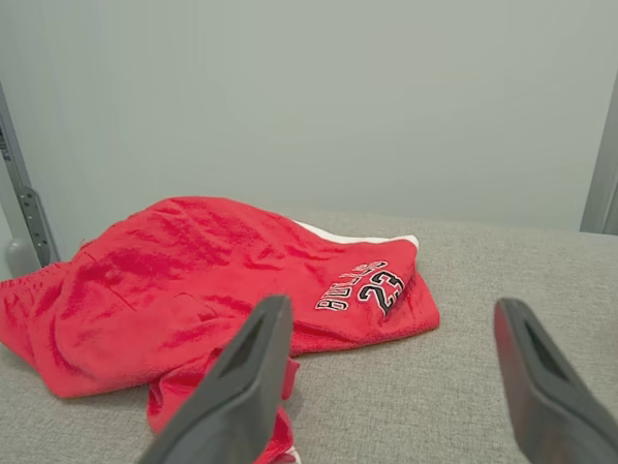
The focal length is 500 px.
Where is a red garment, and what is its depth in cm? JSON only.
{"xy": [121, 319], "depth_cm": 29.0}
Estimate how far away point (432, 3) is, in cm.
65.6
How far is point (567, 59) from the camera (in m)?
0.66
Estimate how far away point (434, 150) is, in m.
0.75
